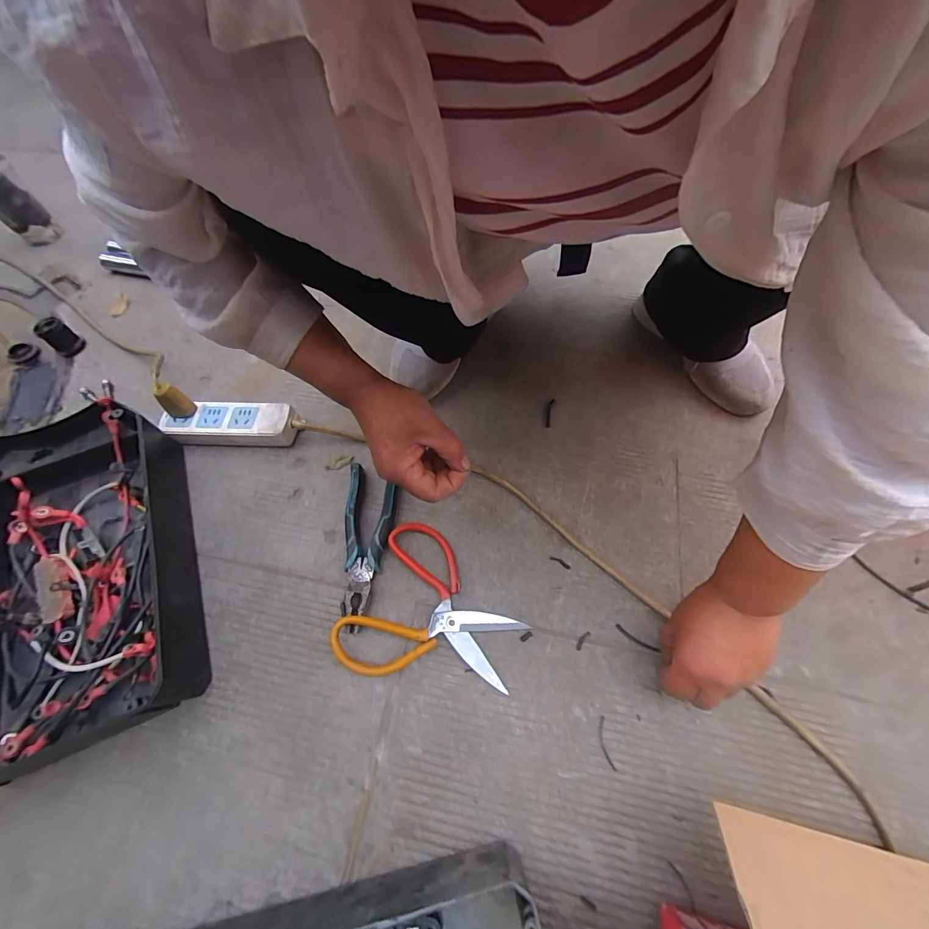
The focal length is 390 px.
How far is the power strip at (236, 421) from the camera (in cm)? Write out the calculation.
Edges: (158, 427), (297, 430)
Physical size across the view: about 18.7 cm
Size in pixels = sqrt((297 - 158)^2 + (430 - 427)^2) = 139 px
Distance from the camera = focal length * physical size / size in pixels = 390 * 18.7 / 139 = 52.5 cm
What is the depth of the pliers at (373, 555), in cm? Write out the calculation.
Edges: (361, 465), (343, 615)
Physical size across the view: about 17.7 cm
Size in pixels = sqrt((361 - 343)^2 + (615 - 465)^2) = 151 px
Distance from the camera = focal length * physical size / size in pixels = 390 * 17.7 / 151 = 45.7 cm
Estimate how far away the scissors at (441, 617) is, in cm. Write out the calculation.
Edges: (387, 543), (528, 630)
Physical size across the view: about 17.6 cm
Size in pixels = sqrt((528 - 387)^2 + (630 - 543)^2) = 166 px
Distance from the camera = focal length * physical size / size in pixels = 390 * 17.6 / 166 = 41.3 cm
